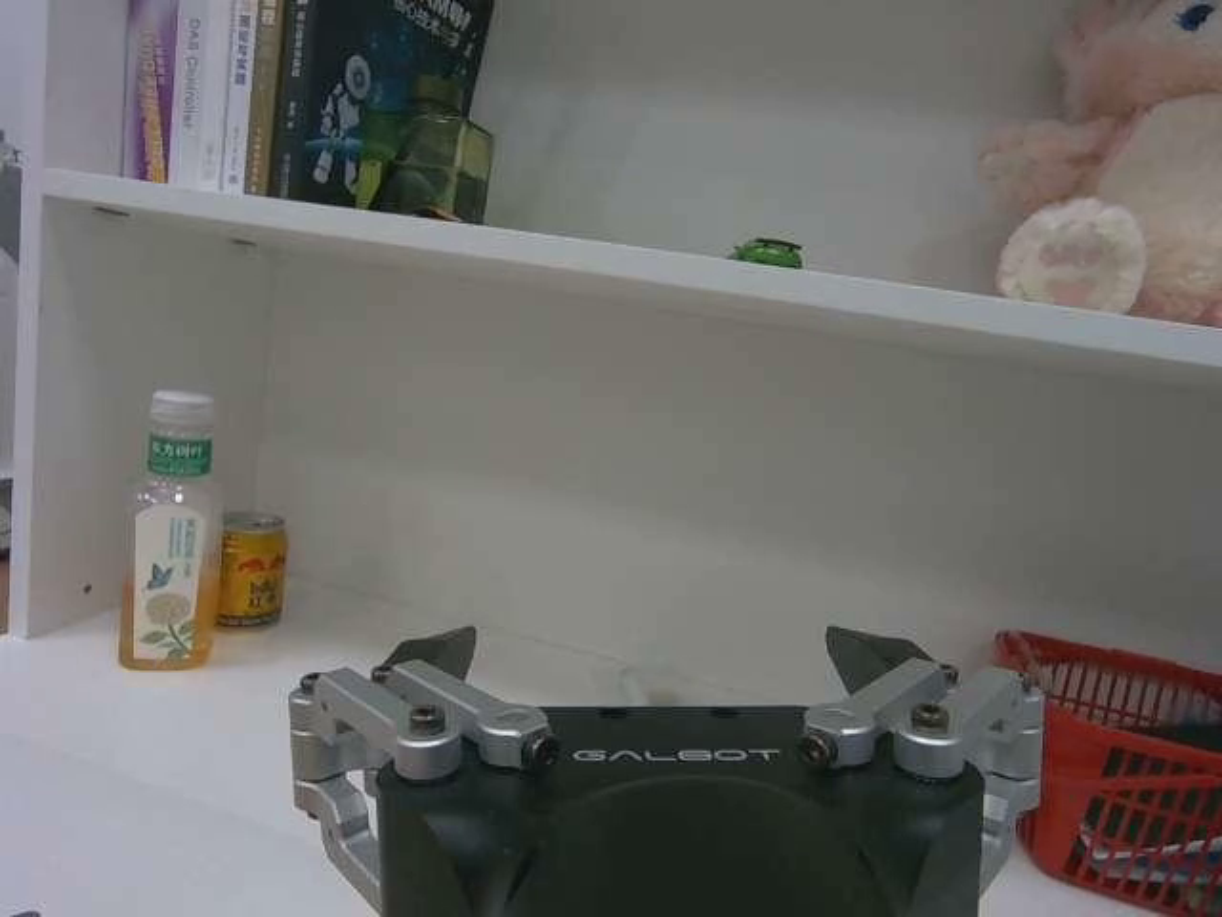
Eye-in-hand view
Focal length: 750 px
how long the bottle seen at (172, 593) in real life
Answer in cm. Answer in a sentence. That's around 20.5 cm.
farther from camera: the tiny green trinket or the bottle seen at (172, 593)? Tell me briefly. the bottle
